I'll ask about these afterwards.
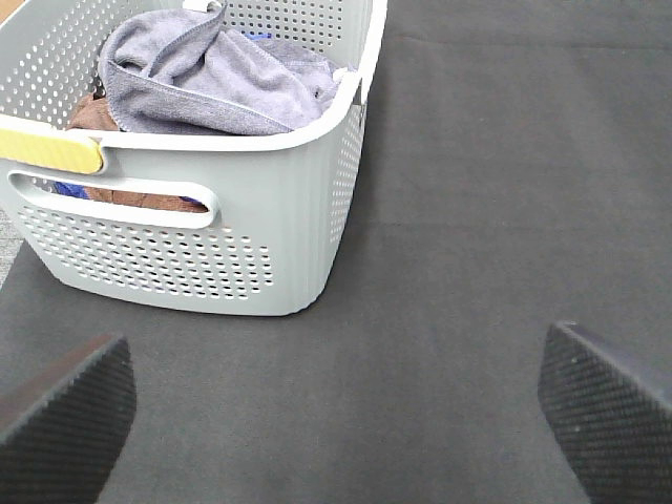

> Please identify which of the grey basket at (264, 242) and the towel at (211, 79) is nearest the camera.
the grey basket
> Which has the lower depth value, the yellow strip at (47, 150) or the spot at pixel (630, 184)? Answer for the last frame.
the yellow strip at (47, 150)
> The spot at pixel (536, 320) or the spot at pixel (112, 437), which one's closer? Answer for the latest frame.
the spot at pixel (112, 437)
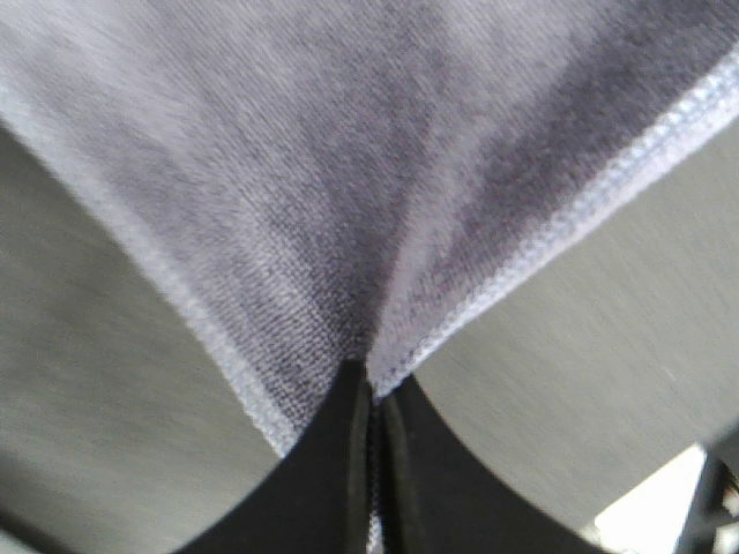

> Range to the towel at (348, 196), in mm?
152 mm
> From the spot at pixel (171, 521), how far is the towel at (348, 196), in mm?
171 mm
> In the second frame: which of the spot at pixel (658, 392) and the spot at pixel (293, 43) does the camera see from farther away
the spot at pixel (658, 392)
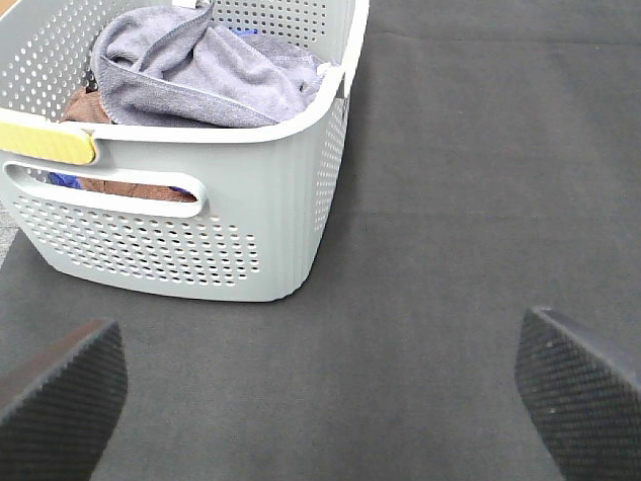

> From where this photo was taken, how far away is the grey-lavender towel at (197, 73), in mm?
506 mm
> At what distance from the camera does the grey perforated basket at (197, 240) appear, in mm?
329 mm
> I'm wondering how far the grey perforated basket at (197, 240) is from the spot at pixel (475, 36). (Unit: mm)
528 mm
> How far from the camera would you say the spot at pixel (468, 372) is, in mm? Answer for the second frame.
216 mm
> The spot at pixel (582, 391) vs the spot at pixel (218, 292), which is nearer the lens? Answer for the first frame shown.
the spot at pixel (582, 391)
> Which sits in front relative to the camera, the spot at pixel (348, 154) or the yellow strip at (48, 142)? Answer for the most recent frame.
the yellow strip at (48, 142)
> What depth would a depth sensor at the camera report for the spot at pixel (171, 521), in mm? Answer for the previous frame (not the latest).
239 mm
